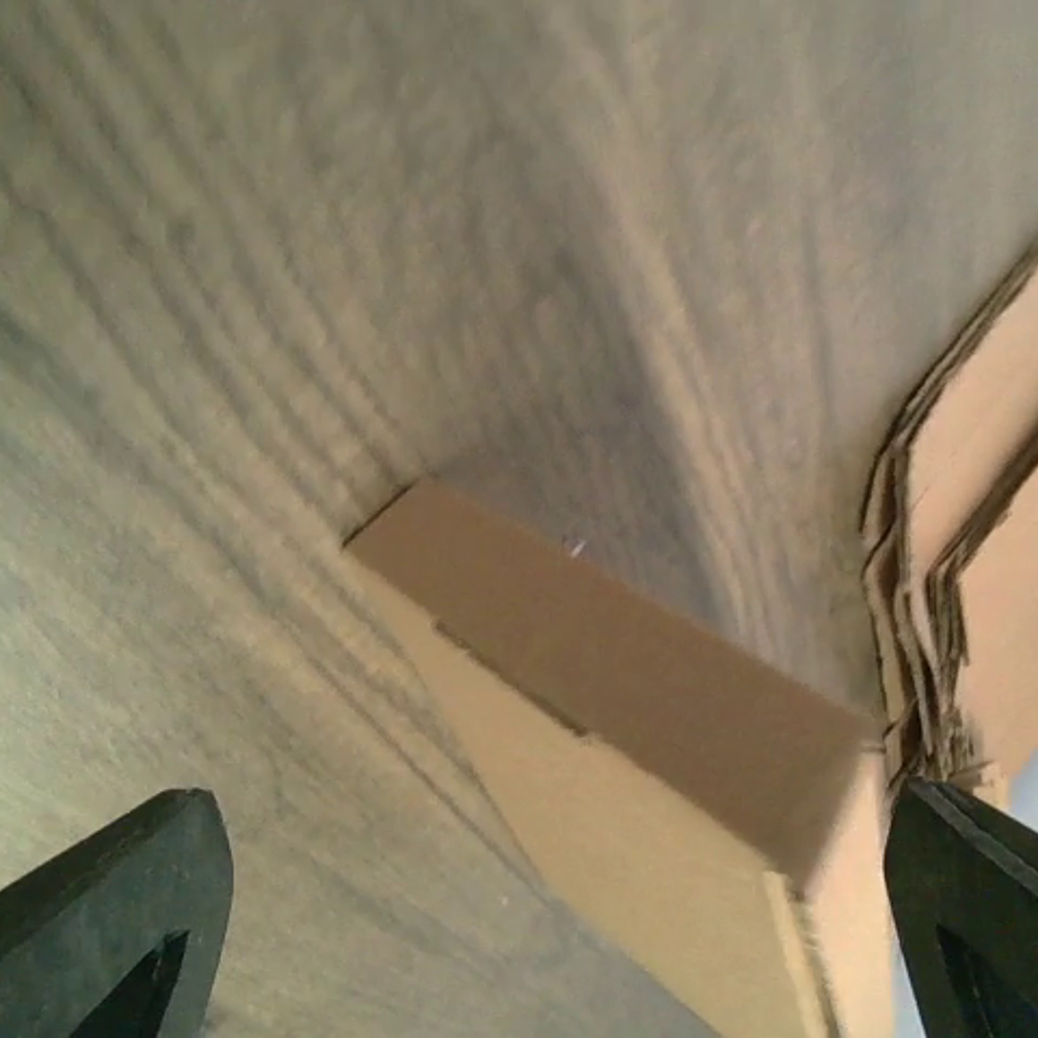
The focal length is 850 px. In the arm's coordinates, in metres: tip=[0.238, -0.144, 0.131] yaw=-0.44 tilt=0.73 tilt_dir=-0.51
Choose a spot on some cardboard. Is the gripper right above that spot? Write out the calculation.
Cardboard: pixel (697, 801)
Spot straight below the gripper: (156, 488)
Offset right in the image: about 0.040 m
Offset up in the image: about -0.032 m
Image right, in the arm's axes = (cos(yaw), sin(yaw)) = (cos(-0.44), sin(-0.44)) = (0.905, -0.426)
Image up, in the arm's axes = (-sin(yaw), cos(yaw)) = (0.426, 0.905)
Move = offset right * image right + offset up * image up = 0.040 * (0.905, -0.426) + (-0.032) * (0.426, 0.905) = (0.023, -0.046) m
New position = tip + move = (0.238, -0.144) + (0.023, -0.046) = (0.261, -0.190) m
Length of the move = sqrt(0.023^2 + (-0.046)^2) = 0.051 m
Lined up (within 0.02 m)? 0.051 >= 0.02, so no
